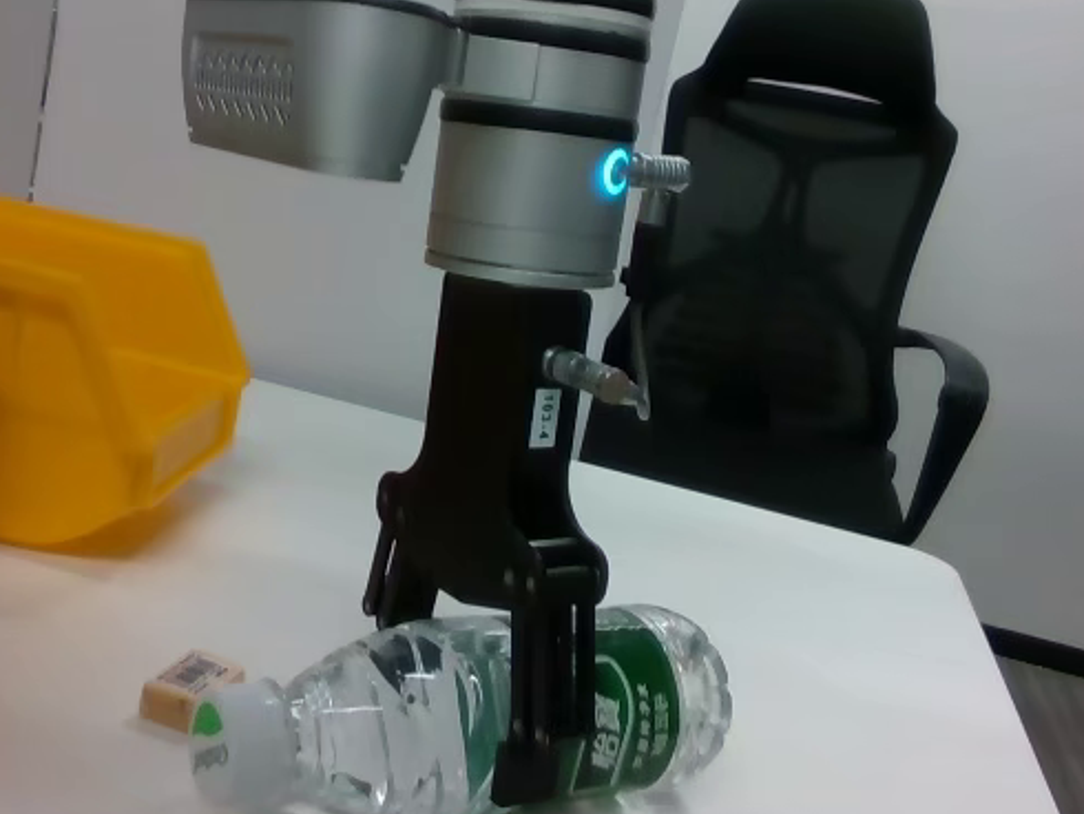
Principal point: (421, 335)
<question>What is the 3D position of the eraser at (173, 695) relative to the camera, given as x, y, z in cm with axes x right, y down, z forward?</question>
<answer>[-7.9, 11.6, 43.4]</answer>
